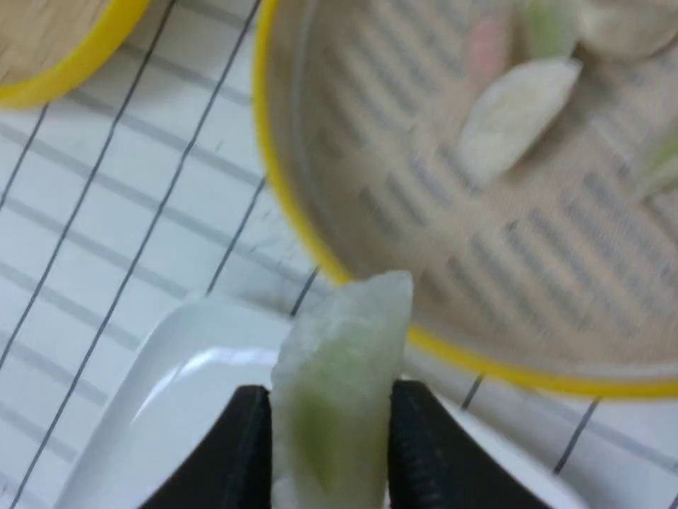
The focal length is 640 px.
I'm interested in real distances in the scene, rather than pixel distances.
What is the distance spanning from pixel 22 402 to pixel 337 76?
244mm

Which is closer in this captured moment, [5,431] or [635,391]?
[635,391]

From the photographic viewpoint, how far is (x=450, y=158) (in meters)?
0.284

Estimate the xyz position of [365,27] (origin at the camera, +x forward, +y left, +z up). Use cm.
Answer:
(29.3, -1.2, 10.3)

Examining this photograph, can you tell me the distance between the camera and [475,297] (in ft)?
0.924

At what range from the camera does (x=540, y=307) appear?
27.7 centimetres

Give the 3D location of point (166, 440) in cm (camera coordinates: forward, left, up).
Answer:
(32.8, 9.0, -9.7)

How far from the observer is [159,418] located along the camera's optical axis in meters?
0.329

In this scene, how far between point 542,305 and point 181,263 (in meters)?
0.173

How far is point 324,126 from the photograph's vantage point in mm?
291

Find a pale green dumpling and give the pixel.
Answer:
(337,368)

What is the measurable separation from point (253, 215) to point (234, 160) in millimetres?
30

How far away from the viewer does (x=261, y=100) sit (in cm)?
27.4

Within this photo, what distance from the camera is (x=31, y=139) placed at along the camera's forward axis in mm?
340

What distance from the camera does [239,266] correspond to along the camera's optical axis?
12.57 inches

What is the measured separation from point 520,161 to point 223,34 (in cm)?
15.8
